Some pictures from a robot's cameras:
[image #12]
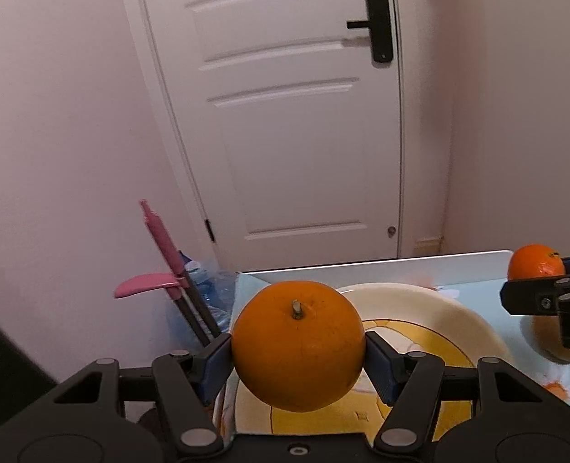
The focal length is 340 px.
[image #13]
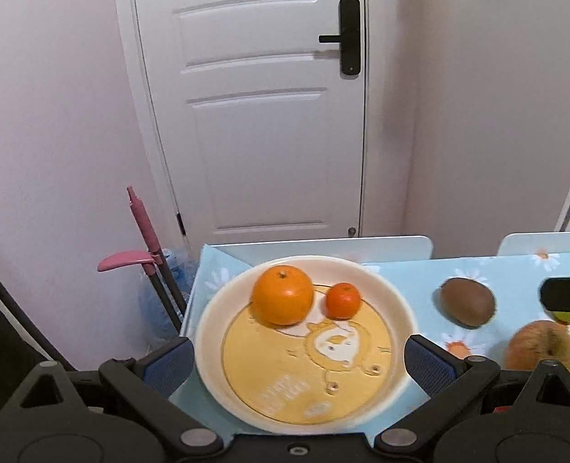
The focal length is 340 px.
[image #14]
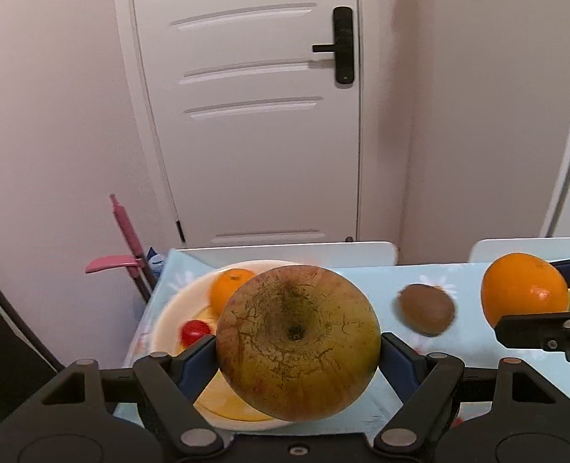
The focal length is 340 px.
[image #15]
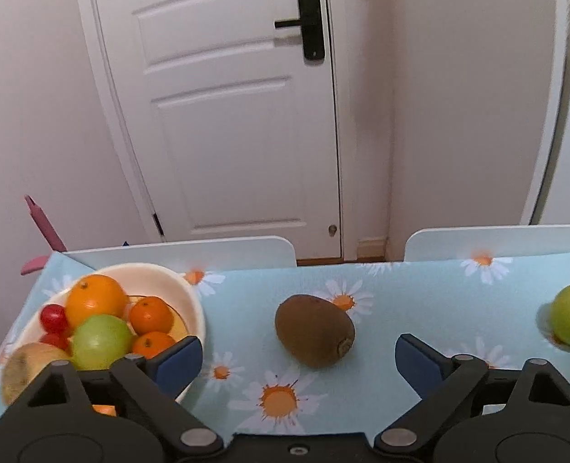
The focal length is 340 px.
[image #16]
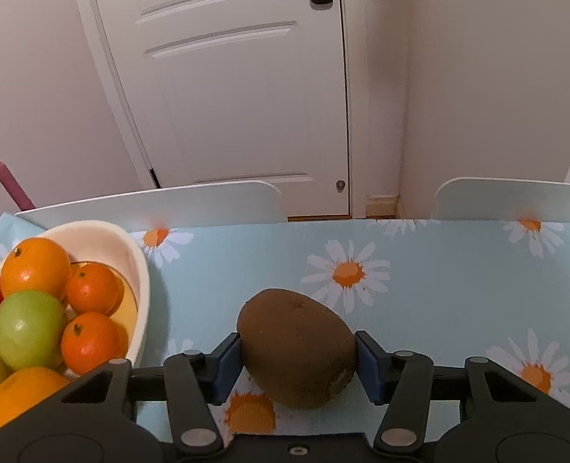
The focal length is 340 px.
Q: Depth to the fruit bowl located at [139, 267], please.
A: Around 18 cm
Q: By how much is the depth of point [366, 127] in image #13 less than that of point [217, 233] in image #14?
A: 29 cm
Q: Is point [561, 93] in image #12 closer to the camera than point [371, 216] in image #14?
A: Yep
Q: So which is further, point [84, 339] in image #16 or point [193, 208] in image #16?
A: Point [193, 208] in image #16
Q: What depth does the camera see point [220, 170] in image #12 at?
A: Around 121 cm
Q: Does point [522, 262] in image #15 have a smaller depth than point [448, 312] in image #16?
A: Nope
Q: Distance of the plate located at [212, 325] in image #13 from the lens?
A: Around 31 cm
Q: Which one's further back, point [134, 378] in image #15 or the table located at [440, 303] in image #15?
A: The table located at [440, 303] in image #15
